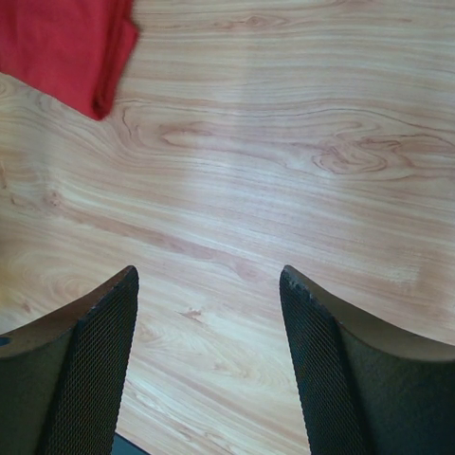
Find the depth of the red cloth at (67, 47).
1) 19.6 cm
2) 30.6 cm
3) 47.7 cm
2
I need to line up with the red cloth at (67, 47). How far sideways?
1) 12.1 cm to the right
2) 12.1 cm to the left
2
